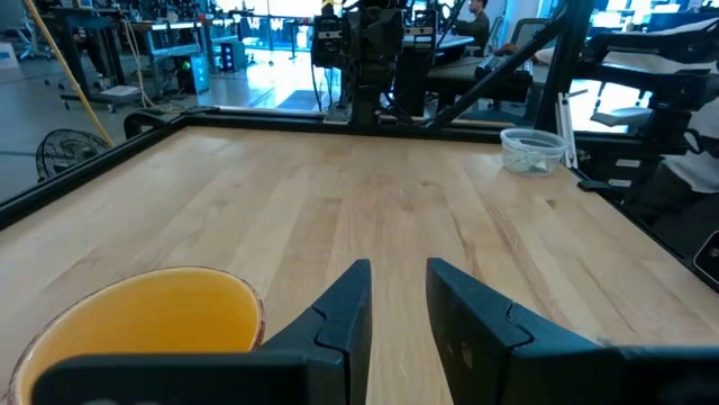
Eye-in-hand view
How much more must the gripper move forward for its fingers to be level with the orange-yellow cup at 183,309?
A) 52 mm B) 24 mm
A
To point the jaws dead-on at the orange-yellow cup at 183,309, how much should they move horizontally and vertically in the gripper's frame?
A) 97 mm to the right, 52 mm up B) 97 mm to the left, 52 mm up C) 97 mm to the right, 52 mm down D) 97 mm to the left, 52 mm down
D
